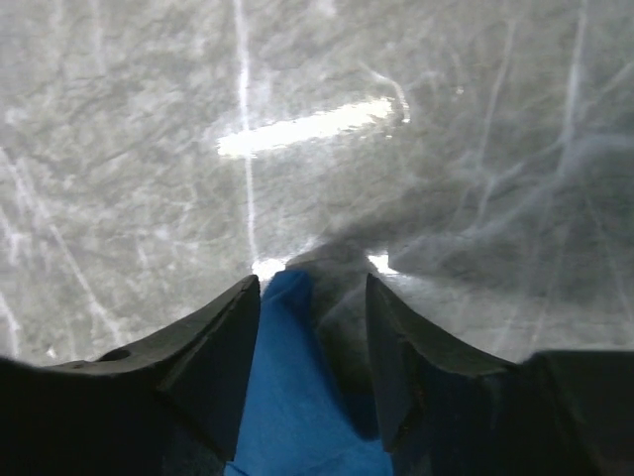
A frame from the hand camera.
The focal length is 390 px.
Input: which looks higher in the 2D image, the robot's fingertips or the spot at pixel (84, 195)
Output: The spot at pixel (84, 195).
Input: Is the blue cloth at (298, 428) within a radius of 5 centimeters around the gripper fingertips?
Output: No.
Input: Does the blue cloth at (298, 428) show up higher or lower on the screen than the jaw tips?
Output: Lower.
